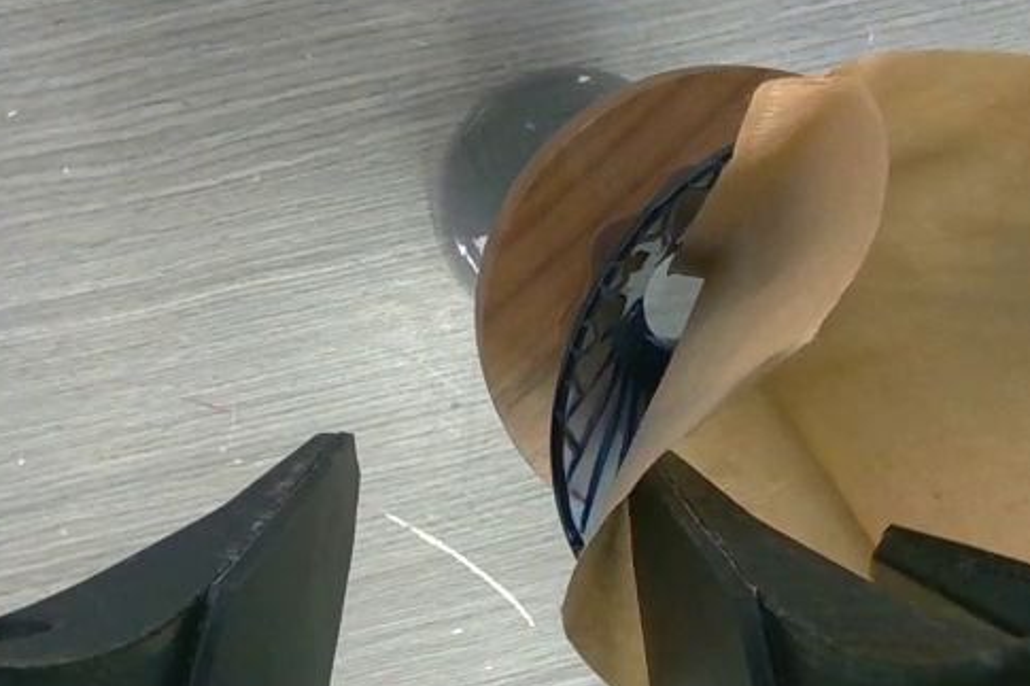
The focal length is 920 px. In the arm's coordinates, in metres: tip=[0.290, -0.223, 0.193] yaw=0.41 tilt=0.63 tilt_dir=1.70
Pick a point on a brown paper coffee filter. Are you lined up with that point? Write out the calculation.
Brown paper coffee filter: pixel (1016, 400)
Spot straight below the gripper: (391, 269)
Error right in the picture ≈ 0.079 m
Error up in the picture ≈ 0.013 m (as if seen from straight overhead; perspective puts the point's pixel below the landing spot)
Picture right, in the arm's axes = (cos(yaw), sin(yaw)) = (cos(0.41), sin(0.41)) = (0.917, 0.399)
Picture up, in the arm's axes = (-sin(yaw), cos(yaw)) = (-0.399, 0.917)
Move = error right × picture right + error up × picture up = 0.079 × (0.917, 0.399) + 0.013 × (-0.399, 0.917) = (0.067, 0.043) m
Goal = tip + move = (0.290, -0.223) + (0.067, 0.043) = (0.357, -0.180) m
Distance to move = √(0.067² + 0.043²) = 0.080 m
Lined up (within 0.02 m)? 0.080 ≥ 0.02, so no
